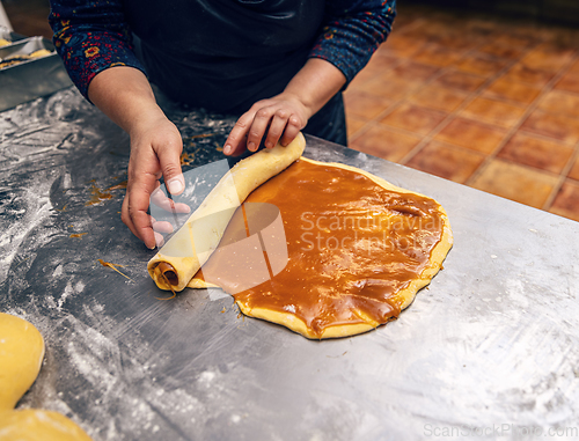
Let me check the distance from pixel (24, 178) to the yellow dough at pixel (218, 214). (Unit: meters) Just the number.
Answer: 0.330
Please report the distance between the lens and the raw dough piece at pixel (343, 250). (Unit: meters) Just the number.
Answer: 0.609
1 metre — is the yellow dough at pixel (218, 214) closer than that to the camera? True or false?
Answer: true
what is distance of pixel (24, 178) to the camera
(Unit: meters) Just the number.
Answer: 0.755
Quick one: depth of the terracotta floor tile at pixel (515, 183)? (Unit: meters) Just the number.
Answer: 1.327
